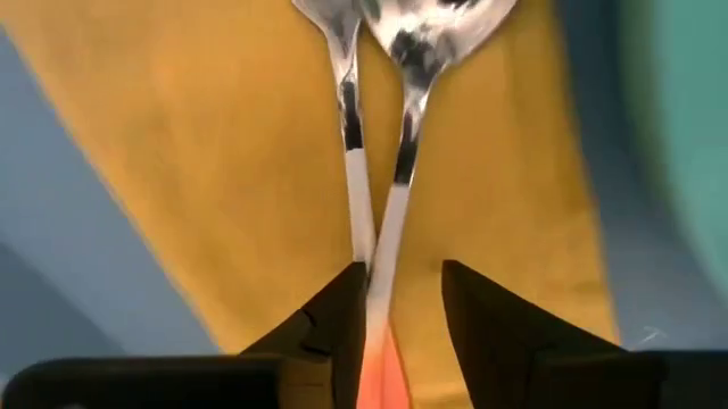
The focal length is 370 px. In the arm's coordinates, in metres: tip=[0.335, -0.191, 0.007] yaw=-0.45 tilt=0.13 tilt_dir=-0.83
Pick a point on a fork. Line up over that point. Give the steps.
Fork: at (346, 135)
Where the gripper would land: (401, 273)
Gap right in the picture: about -0.016 m
Gap up in the picture: about 0.041 m
Picture right, in the arm's axes = (cos(yaw), sin(yaw)) = (cos(-0.45), sin(-0.45)) = (0.900, -0.435)
Picture up, in the arm's axes = (-sin(yaw), cos(yaw)) = (0.435, 0.900)
Move = gap right * picture right + gap up * picture up = -0.016 * (0.900, -0.435) + 0.041 * (0.435, 0.900) = (0.003, 0.044) m
New position = tip + move = (0.335, -0.191) + (0.003, 0.044) = (0.338, -0.147) m
Distance to move = sqrt(0.003^2 + 0.044^2) = 0.044 m
Already lined up (within 0.02 m)? 0.044 >= 0.02, so no
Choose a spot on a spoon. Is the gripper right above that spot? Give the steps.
Spoon: at (400, 186)
Where the gripper would land: (401, 273)
Gap right in the picture: about -0.001 m
Gap up in the picture: about 0.027 m
Picture right, in the arm's axes = (cos(yaw), sin(yaw)) = (cos(-0.45), sin(-0.45)) = (0.900, -0.435)
Picture up, in the arm's axes = (-sin(yaw), cos(yaw)) = (0.435, 0.900)
Move = gap right * picture right + gap up * picture up = -0.001 * (0.900, -0.435) + 0.027 * (0.435, 0.900) = (0.011, 0.025) m
New position = tip + move = (0.335, -0.191) + (0.011, 0.025) = (0.346, -0.166) m
Distance to move = sqrt(0.011^2 + 0.025^2) = 0.027 m
Lined up (within 0.02 m)? 0.027 >= 0.02, so no
